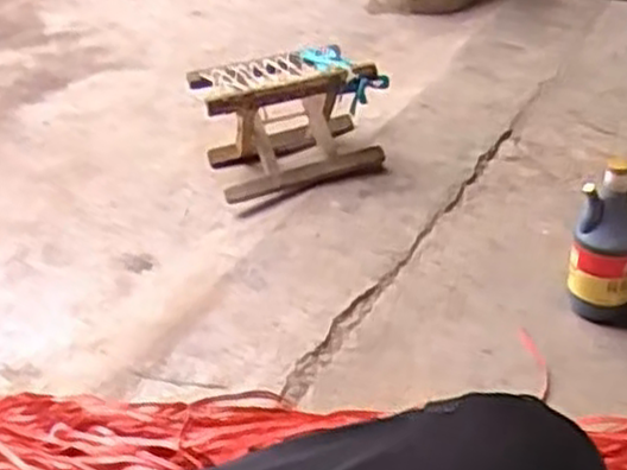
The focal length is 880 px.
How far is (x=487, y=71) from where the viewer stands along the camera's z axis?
1742mm

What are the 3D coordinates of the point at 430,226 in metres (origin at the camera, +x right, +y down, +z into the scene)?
(0.167, -0.013, 1.260)

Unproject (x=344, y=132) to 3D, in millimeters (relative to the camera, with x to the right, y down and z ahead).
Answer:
(58, -189, 1619)

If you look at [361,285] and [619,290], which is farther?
[361,285]

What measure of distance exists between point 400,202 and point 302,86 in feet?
0.79

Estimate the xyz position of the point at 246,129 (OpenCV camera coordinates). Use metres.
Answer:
(-0.120, -0.188, 1.571)

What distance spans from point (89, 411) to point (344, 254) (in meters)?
0.45

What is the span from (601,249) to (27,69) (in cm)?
175.2

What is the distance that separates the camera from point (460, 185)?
1.35m

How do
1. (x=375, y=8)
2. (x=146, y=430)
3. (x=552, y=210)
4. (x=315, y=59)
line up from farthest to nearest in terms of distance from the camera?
(x=375, y=8) > (x=315, y=59) > (x=552, y=210) > (x=146, y=430)

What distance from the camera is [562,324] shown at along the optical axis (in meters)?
1.06

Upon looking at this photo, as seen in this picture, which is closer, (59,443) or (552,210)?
(59,443)

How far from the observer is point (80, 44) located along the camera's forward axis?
2.50 m

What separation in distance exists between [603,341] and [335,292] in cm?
33.4

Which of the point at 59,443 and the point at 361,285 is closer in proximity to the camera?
the point at 59,443

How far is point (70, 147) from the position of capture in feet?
5.91

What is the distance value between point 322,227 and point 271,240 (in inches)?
3.06

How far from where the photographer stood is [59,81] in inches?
90.60

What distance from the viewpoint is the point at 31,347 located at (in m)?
1.22

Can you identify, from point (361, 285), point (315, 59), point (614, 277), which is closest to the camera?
point (614, 277)

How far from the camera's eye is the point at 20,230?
1.51m

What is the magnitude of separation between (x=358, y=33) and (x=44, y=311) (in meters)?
1.31

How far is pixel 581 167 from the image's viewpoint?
1.36 m
